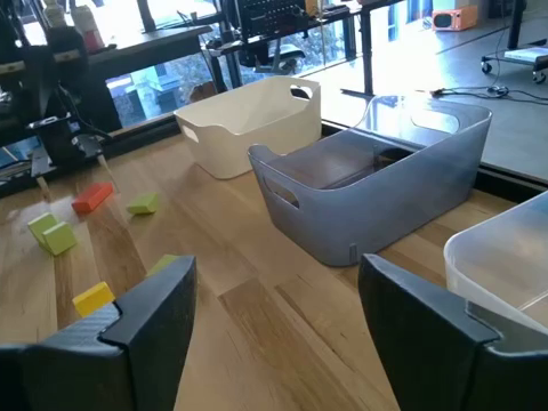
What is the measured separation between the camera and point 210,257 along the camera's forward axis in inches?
14.41

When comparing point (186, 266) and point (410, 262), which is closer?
point (186, 266)

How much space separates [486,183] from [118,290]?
0.37 meters

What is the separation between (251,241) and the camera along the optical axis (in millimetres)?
378

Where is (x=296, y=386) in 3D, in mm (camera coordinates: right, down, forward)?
(14, 115, 236)

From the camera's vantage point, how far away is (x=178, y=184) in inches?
20.65

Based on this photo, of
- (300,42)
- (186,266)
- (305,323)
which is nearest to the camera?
(186,266)

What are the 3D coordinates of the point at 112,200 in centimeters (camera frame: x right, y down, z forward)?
(-23.4, -0.7, 51.8)

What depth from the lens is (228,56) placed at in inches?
110.94

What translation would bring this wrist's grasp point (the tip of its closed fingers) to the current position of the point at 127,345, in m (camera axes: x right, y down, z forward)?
(-0.026, 0.003, -0.053)

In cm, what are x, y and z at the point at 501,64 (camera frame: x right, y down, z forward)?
(205.1, -127.7, 348.9)

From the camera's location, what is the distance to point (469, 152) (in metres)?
0.34

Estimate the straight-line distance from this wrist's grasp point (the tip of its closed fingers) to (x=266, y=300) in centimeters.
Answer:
20.3

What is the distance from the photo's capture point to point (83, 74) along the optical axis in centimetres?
45.2

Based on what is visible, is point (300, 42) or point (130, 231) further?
point (300, 42)

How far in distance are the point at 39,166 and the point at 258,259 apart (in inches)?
19.46

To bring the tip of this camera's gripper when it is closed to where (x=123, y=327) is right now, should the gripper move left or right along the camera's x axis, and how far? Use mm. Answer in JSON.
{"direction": "left", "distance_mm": 29}

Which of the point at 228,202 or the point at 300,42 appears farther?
the point at 300,42

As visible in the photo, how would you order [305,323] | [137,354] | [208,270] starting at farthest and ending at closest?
[208,270] → [305,323] → [137,354]

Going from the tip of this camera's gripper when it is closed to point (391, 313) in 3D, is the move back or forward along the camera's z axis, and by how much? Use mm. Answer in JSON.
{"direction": "back", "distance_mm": 21}

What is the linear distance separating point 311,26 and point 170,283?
9.195 ft

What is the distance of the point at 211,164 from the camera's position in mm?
508

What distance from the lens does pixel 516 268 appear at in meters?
0.28

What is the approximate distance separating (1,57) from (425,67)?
4.03 metres

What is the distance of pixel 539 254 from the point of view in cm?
27.4

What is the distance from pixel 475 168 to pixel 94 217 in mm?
451

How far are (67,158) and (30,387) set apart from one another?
27.63 inches
